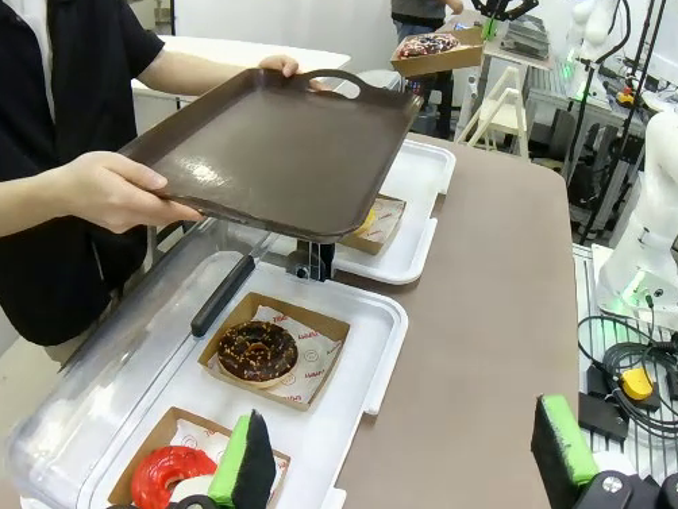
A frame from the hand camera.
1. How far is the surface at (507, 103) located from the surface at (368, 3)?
Just about 178.3cm.
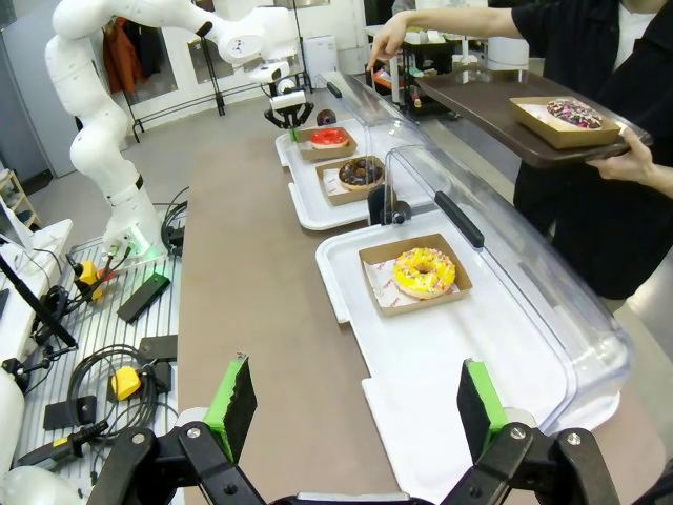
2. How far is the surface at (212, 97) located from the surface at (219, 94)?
Just about 20.3cm.
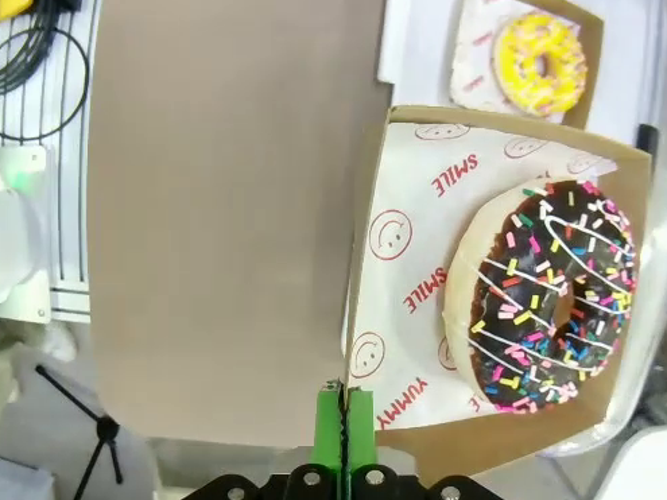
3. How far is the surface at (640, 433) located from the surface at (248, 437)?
Just about 60.6cm.
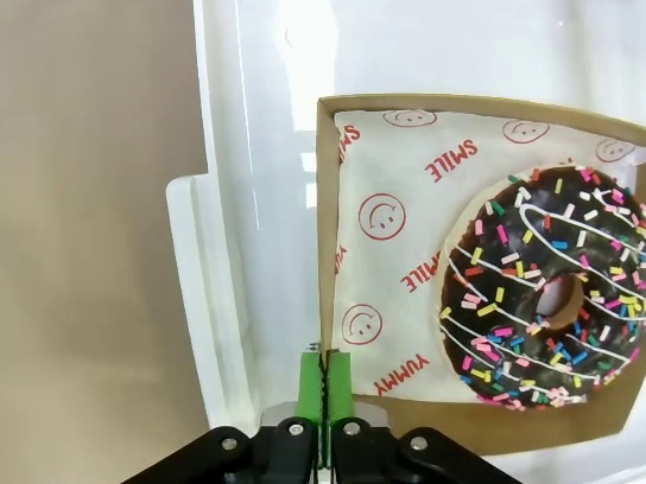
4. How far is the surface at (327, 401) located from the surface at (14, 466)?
Just about 27.1cm.
